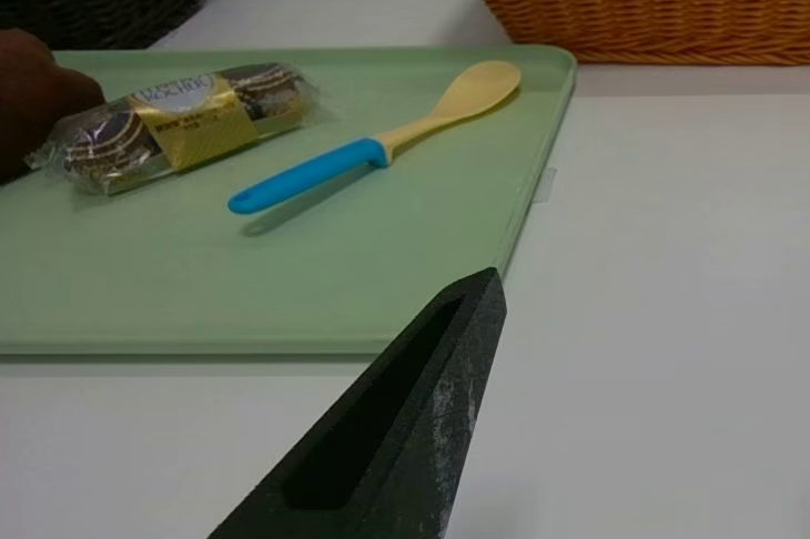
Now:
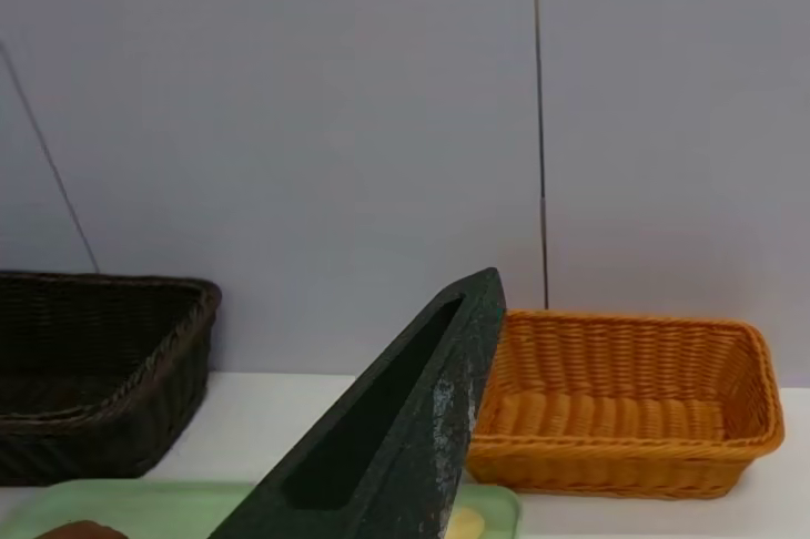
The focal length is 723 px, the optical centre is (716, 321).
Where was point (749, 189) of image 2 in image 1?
out of view
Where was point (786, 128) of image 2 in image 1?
out of view
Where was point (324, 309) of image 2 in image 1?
out of view
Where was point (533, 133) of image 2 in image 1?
out of view
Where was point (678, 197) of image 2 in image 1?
out of view
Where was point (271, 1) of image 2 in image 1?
out of view
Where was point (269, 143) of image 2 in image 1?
out of view
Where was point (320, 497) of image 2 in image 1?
on the gripper
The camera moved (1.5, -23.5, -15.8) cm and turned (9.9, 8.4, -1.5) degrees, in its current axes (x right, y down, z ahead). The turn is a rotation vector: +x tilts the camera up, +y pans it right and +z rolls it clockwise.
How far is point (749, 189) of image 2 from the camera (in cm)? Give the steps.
Match in image 1: out of view, so can't triangulate
Depth ≈ 65.3 cm
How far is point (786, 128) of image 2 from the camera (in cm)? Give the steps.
Match in image 1: out of view, so can't triangulate
Depth ≈ 62.3 cm
